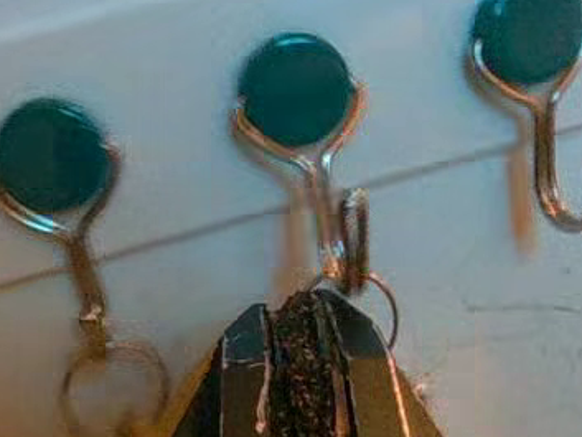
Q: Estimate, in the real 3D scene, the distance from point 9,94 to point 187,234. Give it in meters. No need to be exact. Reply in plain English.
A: I'd say 0.04 meters.
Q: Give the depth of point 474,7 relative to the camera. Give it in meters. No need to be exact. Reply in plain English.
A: It's about 0.13 meters away.
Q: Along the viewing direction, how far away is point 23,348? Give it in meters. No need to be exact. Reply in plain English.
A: Point 23,348 sits about 0.12 meters away.
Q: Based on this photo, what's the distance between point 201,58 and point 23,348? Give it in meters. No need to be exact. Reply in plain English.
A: roughly 0.06 meters
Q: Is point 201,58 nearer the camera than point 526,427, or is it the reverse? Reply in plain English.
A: Point 201,58 sits closer.
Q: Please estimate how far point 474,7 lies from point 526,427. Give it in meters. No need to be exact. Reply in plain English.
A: Straight line: 0.09 meters.
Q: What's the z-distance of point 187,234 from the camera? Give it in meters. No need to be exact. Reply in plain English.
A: That's 0.12 meters.
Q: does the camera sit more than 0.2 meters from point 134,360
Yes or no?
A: No
